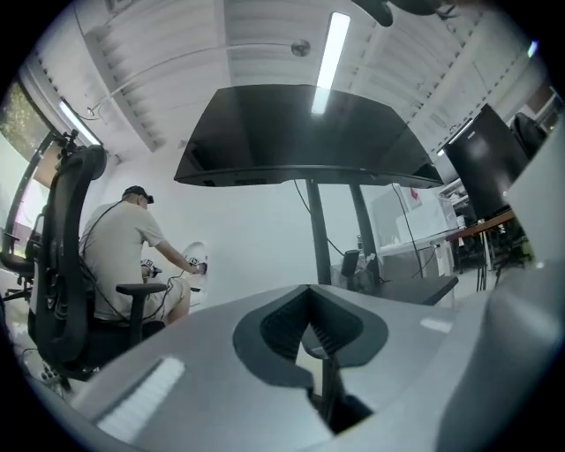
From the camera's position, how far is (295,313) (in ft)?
0.264

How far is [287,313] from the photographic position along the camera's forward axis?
73 millimetres

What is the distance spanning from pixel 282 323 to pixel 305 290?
0.102 feet

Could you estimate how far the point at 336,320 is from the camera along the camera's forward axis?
67 millimetres

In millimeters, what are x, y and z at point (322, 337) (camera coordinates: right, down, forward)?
(29, 86, 79)

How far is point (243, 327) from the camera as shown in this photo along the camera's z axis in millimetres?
51

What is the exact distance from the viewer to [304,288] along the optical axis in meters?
0.095

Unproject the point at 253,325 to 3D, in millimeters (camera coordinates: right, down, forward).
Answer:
(-14, 49, 53)

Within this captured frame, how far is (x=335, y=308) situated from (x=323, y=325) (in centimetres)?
2.5

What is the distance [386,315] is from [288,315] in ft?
0.183

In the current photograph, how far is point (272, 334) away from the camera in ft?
0.201

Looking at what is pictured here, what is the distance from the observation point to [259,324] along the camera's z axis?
0.176 feet

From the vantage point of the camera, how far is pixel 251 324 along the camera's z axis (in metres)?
0.053
